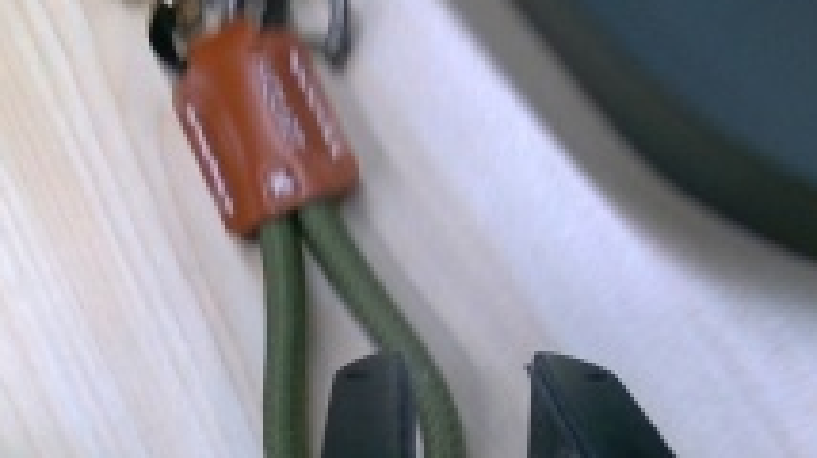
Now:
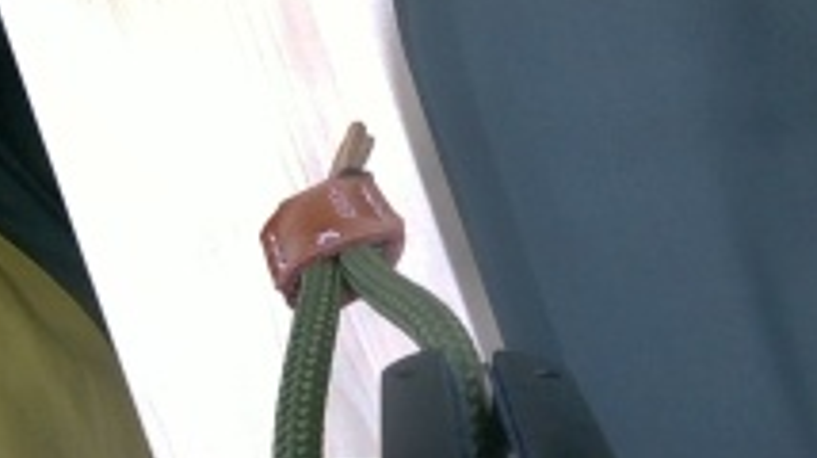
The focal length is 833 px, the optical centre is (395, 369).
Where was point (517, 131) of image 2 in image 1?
out of view
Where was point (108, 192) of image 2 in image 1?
out of view
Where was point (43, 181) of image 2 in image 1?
out of view
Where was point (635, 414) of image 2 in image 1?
out of view
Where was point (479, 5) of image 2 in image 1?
out of view
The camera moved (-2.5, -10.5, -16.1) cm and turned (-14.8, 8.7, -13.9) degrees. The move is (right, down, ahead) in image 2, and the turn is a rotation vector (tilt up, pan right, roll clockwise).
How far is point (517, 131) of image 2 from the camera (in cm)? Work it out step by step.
Same point in image 1: out of view, so can't triangulate
Depth ≈ 27.9 cm
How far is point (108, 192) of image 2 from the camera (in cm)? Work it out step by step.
Same point in image 1: out of view, so can't triangulate
Depth ≈ 29.5 cm
